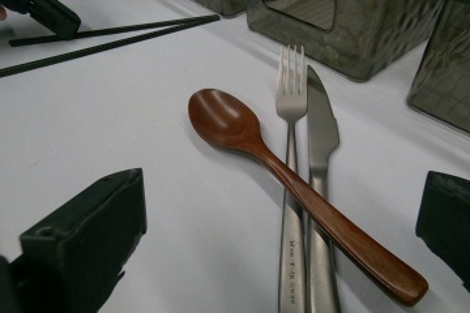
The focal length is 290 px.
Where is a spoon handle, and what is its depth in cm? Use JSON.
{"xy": [401, 281], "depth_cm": 11.4}
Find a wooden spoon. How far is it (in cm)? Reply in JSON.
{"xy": [226, 123], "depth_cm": 18.6}
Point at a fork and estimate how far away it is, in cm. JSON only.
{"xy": [291, 104], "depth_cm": 21.4}
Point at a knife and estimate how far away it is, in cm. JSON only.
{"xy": [321, 290], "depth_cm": 12.9}
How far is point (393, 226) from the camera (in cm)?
14.8
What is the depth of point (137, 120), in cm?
22.5
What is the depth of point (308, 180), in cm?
17.1
